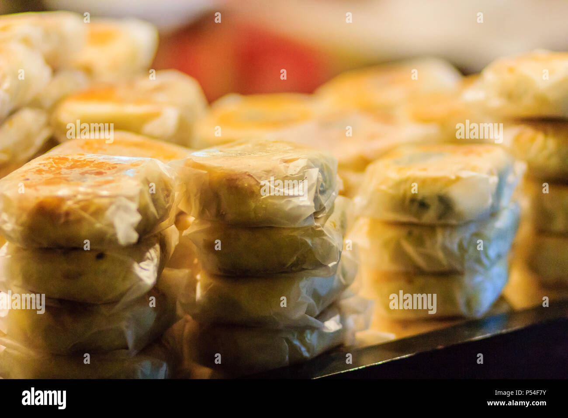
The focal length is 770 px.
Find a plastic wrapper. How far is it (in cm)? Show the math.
Location: (276, 342)
Edge pixels: (191, 356), (368, 322)
Size in the image = sqrt((368 - 191)^2 + (356 - 322)^2) = 180 px
Actual size ≈ 9.0 cm
Distance = focal length * actual size / size in the image = 770 * 9.0 / 180 = 38.5 cm
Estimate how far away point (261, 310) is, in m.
0.373
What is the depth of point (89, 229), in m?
0.332
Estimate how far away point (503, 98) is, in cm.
46.7
